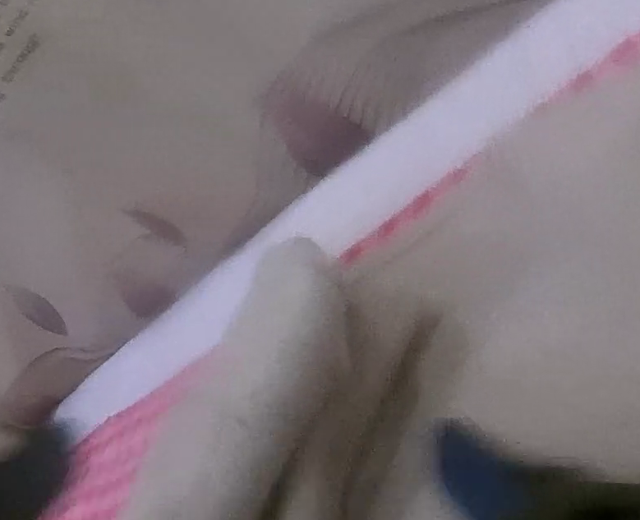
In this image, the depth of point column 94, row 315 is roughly 507 mm.
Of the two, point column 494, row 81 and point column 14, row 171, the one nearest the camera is point column 494, row 81.
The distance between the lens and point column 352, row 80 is 398 mm.
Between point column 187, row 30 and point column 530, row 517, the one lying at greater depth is point column 187, row 30.
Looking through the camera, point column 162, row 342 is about 469 mm away.
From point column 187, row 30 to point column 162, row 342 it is 239 mm.
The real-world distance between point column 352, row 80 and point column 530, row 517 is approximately 357 mm.
